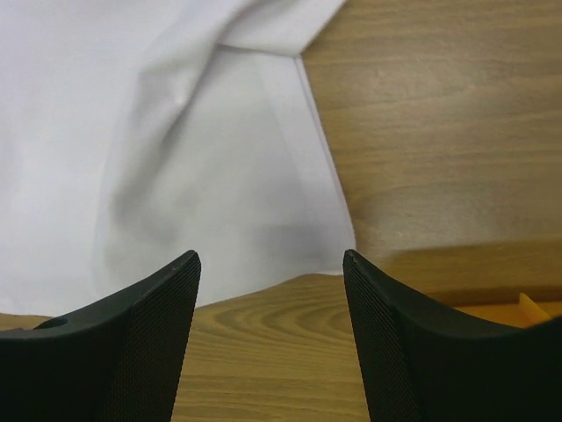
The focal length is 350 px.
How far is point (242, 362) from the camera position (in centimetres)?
22.4

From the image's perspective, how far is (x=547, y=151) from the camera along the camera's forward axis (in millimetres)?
169

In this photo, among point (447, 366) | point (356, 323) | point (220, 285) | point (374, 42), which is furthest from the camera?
point (220, 285)

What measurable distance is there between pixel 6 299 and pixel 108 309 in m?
0.209

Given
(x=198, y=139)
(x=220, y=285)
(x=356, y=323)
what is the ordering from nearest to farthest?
(x=356, y=323)
(x=198, y=139)
(x=220, y=285)

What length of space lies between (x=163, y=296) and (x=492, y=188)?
166 mm

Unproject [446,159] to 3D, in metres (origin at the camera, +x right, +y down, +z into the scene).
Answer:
(0.084, -0.027, 0.176)

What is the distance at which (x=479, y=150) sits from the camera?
0.173 m

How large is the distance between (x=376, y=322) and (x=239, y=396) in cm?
17.1

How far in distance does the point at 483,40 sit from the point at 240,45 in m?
0.117

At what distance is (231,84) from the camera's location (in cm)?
17.9

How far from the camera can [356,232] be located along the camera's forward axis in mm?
192

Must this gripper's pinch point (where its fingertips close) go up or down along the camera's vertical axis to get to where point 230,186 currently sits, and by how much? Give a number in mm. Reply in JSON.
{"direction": "up", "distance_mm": 34}

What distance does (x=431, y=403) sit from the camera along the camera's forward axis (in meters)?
0.065

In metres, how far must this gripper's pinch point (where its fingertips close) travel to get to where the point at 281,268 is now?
0.056

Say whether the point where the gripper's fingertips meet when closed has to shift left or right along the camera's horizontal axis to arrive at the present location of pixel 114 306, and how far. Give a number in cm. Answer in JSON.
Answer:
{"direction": "left", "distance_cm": 3.8}

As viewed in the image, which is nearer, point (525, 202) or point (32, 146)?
point (525, 202)

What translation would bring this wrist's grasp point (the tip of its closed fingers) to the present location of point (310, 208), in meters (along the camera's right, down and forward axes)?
(0.021, -0.022, 0.042)

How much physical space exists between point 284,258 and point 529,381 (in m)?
0.162

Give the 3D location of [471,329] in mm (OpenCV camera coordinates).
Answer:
(36, 23, 66)

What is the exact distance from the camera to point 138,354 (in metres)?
0.088

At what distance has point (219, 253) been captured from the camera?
0.672ft

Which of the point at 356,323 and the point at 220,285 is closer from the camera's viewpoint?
the point at 356,323

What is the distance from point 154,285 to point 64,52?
15.6 cm

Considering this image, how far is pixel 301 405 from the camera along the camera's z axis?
0.744 ft

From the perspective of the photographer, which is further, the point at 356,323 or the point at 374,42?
the point at 374,42

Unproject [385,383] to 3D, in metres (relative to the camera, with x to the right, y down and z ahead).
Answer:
(0.027, 0.045, 0.091)
